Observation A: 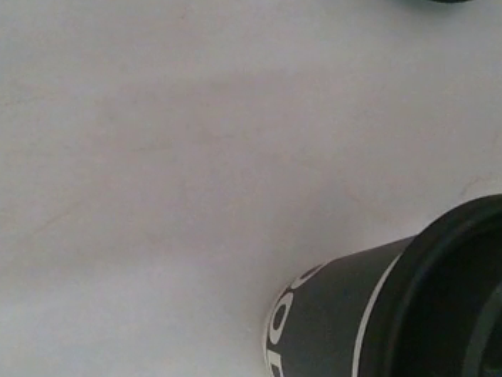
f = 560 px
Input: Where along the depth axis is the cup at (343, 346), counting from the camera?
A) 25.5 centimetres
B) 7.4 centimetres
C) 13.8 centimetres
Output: C)
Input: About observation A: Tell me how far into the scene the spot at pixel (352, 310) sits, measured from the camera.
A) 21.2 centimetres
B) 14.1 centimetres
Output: B)
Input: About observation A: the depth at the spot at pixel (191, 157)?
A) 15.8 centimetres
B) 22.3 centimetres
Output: B)
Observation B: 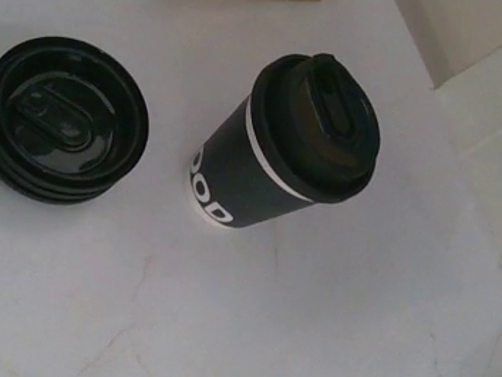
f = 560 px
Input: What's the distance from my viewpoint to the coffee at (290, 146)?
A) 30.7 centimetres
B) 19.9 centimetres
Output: A)
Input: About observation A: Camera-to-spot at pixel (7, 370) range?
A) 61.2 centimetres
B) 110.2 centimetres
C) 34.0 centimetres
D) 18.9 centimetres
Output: D)
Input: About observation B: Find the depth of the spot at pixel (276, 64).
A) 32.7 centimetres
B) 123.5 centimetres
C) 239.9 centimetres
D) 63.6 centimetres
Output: A)
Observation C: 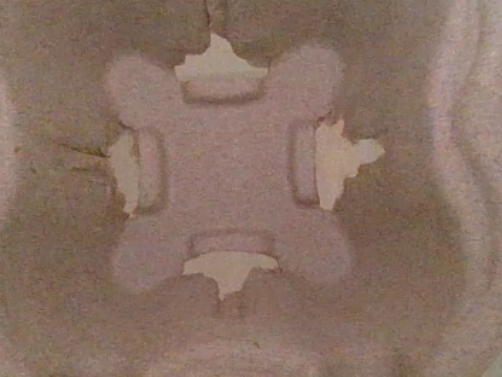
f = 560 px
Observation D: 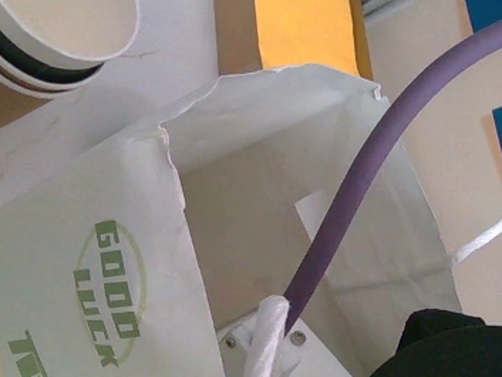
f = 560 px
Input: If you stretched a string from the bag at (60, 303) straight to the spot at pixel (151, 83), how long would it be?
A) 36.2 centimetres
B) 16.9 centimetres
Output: A)
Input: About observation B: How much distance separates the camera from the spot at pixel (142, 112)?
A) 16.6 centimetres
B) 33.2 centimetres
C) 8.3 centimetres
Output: B)
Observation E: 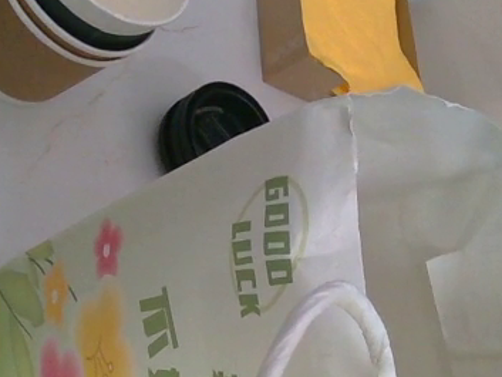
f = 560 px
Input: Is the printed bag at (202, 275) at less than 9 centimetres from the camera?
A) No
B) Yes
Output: A)
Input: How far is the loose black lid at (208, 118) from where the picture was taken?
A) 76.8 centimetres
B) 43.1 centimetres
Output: B)
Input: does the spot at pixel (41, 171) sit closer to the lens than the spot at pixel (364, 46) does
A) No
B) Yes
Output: B)
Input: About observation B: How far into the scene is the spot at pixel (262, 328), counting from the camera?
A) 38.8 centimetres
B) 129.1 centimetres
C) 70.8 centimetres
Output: A)
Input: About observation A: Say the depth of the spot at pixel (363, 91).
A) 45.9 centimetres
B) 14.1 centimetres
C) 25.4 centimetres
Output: C)
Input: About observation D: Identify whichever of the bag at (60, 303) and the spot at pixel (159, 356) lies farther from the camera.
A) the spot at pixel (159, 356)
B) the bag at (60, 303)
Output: B)
